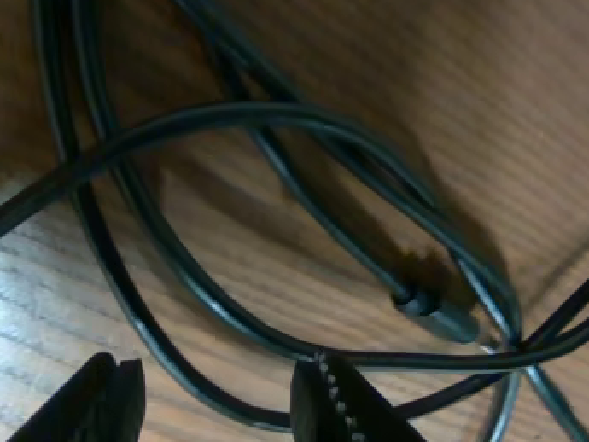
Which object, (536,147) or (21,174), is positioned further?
(536,147)

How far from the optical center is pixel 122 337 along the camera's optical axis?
0.12m

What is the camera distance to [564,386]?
20.4cm

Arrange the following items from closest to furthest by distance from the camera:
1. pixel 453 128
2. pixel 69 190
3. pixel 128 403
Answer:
pixel 128 403 → pixel 69 190 → pixel 453 128

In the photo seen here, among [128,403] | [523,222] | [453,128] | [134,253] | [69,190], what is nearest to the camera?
[128,403]

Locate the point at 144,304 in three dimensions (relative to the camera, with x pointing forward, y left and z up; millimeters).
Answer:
(116, 32, -18)

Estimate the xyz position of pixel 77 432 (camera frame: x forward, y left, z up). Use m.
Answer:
(0.065, 0.026, -0.026)

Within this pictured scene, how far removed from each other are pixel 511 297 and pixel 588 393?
82 millimetres

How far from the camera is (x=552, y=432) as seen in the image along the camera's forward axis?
0.21 meters

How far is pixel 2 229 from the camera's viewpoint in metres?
0.10

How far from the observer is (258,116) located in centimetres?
10.3

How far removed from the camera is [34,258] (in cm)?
10.6

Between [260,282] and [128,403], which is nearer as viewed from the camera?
[128,403]

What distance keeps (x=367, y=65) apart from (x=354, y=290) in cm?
5.7

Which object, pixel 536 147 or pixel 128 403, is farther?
pixel 536 147

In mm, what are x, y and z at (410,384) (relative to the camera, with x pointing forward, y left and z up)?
(170, -33, -47)

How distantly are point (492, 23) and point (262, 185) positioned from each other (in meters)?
0.06

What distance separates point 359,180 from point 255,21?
0.04 meters

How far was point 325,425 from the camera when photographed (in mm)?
71

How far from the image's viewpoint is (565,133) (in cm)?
15.4

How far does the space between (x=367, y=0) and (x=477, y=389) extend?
11.8 cm

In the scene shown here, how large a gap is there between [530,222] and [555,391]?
0.07 m

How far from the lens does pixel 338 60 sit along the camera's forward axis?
0.384ft
